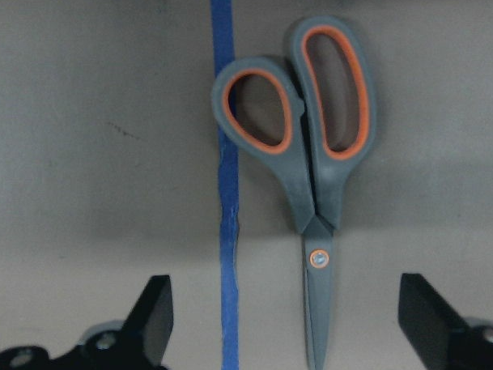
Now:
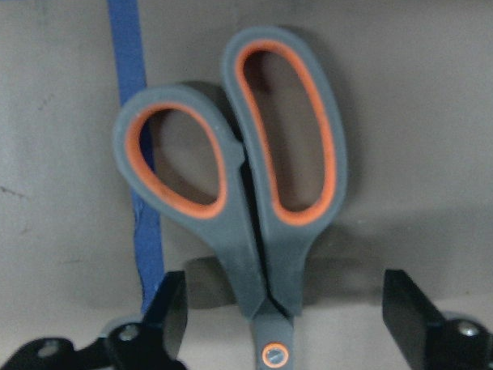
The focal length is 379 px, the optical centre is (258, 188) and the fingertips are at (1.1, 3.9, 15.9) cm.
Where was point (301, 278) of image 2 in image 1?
[340, 200]
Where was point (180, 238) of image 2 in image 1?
[252, 171]
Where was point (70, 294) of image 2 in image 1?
[168, 213]
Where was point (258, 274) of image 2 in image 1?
[310, 196]
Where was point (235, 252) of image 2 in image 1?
[295, 178]
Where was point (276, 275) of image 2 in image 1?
[322, 197]
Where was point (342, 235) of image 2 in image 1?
[369, 171]
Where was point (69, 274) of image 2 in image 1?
[168, 199]
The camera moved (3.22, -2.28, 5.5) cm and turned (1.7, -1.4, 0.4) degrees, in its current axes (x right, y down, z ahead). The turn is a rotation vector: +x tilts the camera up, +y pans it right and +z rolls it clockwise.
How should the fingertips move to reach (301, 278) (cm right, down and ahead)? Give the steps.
Same point in image 1: (340, 200)
Lens distortion: small
With the camera's turn undone = (340, 200) rotated by (-1.7, 1.4, -0.4) degrees = (350, 211)
Parallax in y = 211 - 278 = -67 px
Pixels from centre = 211 - 188 = 23 px
Depth = (focal length · move down - pixels from centre · move ahead) / parallax = (379 · (-2.28) - 23 · 5.5) / (-67) = (-864.12 - 126.5) / (-67) = -990.62 / (-67) = 14.8 cm
Right of the camera = (x - centre x) · depth / focal length = (301 - 258) · 14.8 / 379 = 1.7 cm
Down from the camera = (y - centre y) · depth / focal length = (278 - 188) · 14.8 / 379 = 3.5 cm
Offset = (right, down, depth) - fingertips = (1.7, 3.5, 14.8) - (1.1, 3.9, 15.9) = (0.6, -0.4, -1.1) cm
Between the fingers? yes
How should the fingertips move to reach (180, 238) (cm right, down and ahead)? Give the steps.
Same point in image 1: (252, 171)
Lens distortion: small
With the camera's turn undone = (252, 171) rotated by (-1.7, 1.4, -0.4) degrees = (261, 182)
Parallax in x = 261 - 180 = 81 px
Pixels from centre = 261 - 258 = 3 px
Depth = (focal length · move right - pixels from centre · move ahead) / parallax = (379 · 3.22 - 3 · 5.5) / 81 = (1220.38 - 16.5) / 81 = 1203.88 / 81 = 14.9 cm
Right of the camera = (x - centre x) · depth / focal length = (180 - 258) · 14.9 / 379 = -3.1 cm
Down from the camera = (y - centre y) · depth / focal length = (238 - 188) · 14.9 / 379 = 2.0 cm
Offset = (right, down, depth) - fingertips = (-3.1, 2.0, 14.9) - (1.1, 3.9, 15.9) = (-4.2, -1.9, -1.0) cm
Between the fingers? no
